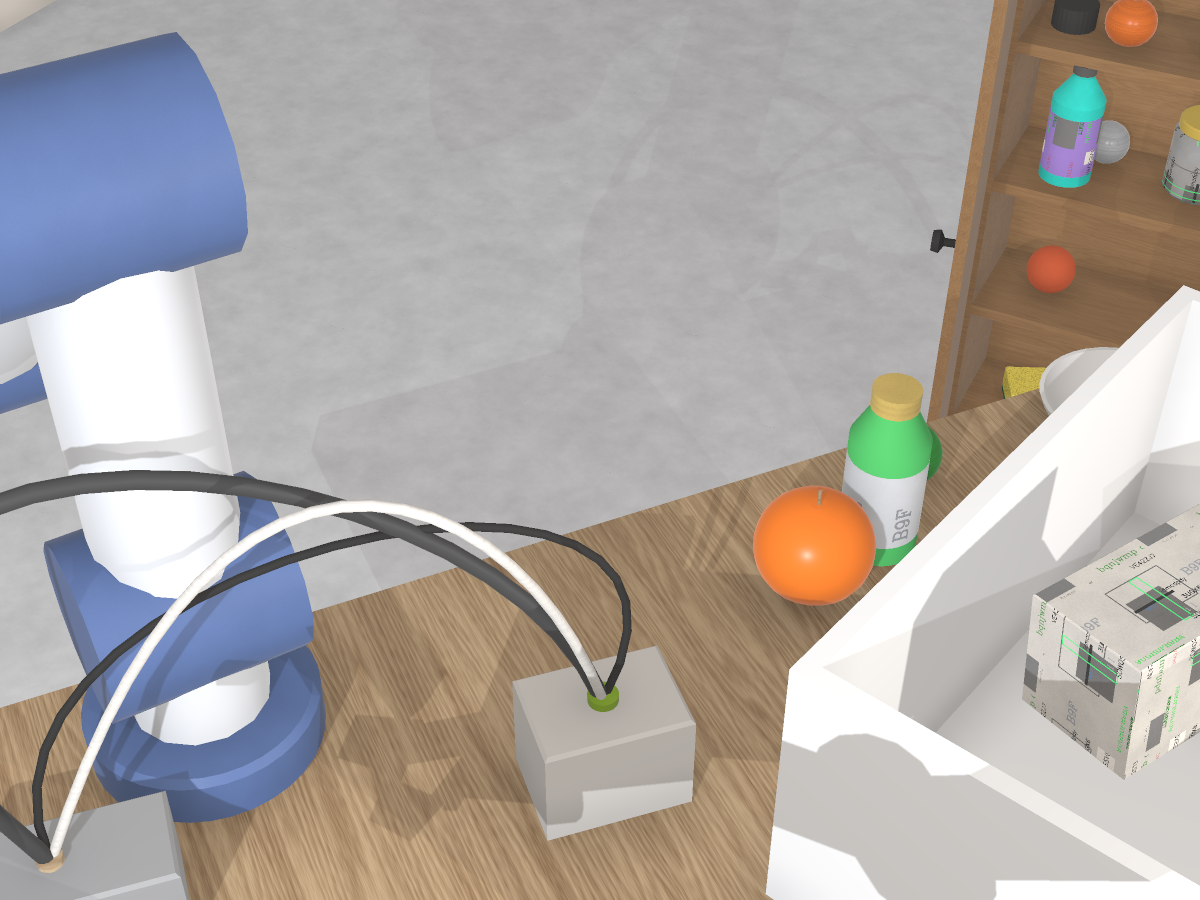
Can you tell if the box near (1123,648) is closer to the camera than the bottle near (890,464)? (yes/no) yes
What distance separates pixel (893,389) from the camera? 1001 mm
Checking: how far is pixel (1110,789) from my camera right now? 922 mm
